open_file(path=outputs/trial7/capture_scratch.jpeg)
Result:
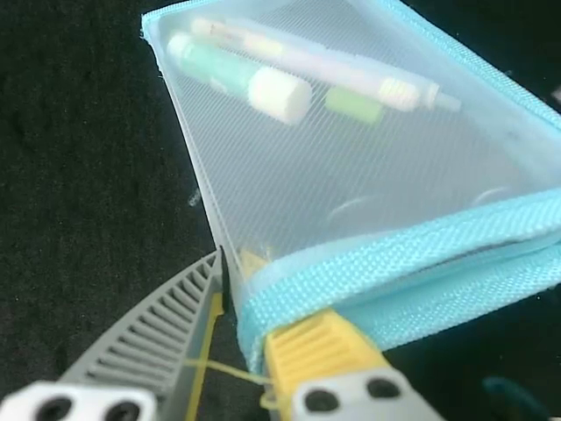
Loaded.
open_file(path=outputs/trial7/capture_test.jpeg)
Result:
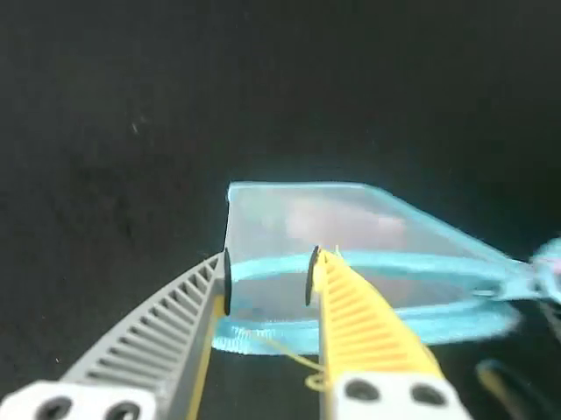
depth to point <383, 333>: 3.8 in
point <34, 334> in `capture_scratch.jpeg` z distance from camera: 10.2 in
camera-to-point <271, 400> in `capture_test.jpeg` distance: 12.2 in
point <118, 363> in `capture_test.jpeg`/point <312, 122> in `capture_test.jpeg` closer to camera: Point <118, 363> in `capture_test.jpeg`
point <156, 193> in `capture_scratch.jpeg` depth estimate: 10.0 in
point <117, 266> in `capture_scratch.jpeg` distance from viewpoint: 10.1 in
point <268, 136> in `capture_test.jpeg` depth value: 13.8 in
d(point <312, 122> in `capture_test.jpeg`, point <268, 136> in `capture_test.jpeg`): 1.6 in
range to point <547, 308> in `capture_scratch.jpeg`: 9.9 in
